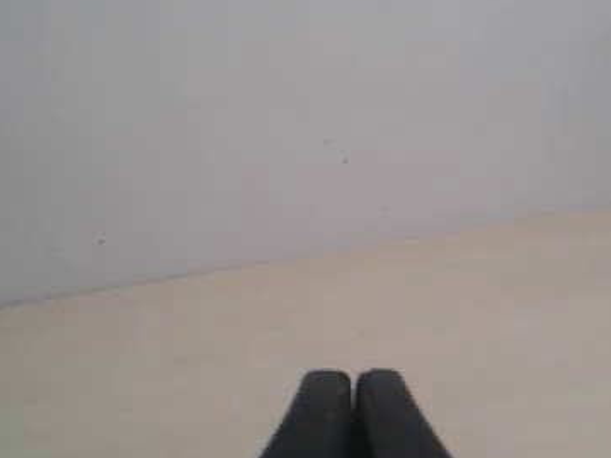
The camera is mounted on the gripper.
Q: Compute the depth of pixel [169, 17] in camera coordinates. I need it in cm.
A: It's roughly 58.7 centimetres from the lens.
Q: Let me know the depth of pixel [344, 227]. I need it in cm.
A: Estimated at 69.9 centimetres.
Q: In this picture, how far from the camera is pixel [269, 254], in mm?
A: About 706 millimetres.
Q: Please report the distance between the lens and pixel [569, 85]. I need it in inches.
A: Roughly 25.7 inches.
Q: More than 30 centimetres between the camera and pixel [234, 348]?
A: Yes.
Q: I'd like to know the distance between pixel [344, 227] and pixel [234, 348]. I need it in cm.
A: Estimated: 15.6 centimetres.
